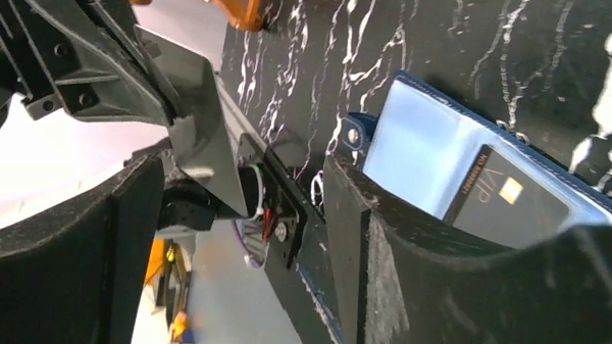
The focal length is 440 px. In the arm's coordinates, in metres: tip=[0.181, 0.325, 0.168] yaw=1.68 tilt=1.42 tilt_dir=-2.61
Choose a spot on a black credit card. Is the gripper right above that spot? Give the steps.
Black credit card: pixel (504, 209)
Going straight down, the gripper lands at: (539, 176)
Offset right in the picture ≈ -0.022 m
Offset up in the picture ≈ -0.014 m
Picture right, in the arm's axes = (cos(yaw), sin(yaw)) = (cos(1.68), sin(1.68)) = (-0.109, 0.994)
Picture up, in the arm's axes = (-sin(yaw), cos(yaw)) = (-0.994, -0.109)
Move = offset right × picture right + offset up × picture up = -0.022 × (-0.109, 0.994) + (-0.014) × (-0.994, -0.109) = (0.016, -0.020) m
Goal = tip + move = (0.181, 0.325) + (0.016, -0.020) = (0.197, 0.305) m
Length of the move = √(0.016² + (-0.020)²) = 0.026 m
Lined up (within 0.02 m)? 0.026 ≥ 0.02, so no
